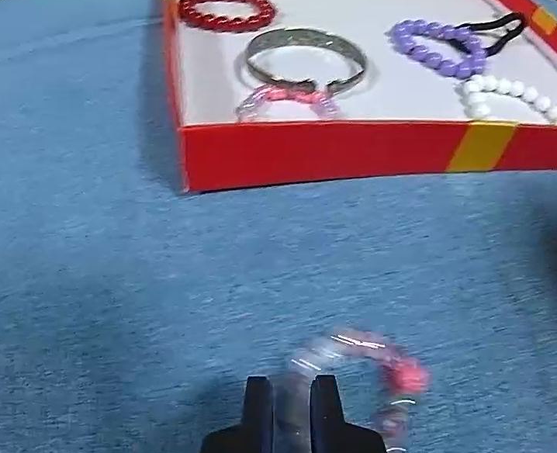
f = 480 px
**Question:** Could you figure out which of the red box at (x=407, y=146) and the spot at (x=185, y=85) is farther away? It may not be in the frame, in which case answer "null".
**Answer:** The spot at (x=185, y=85)

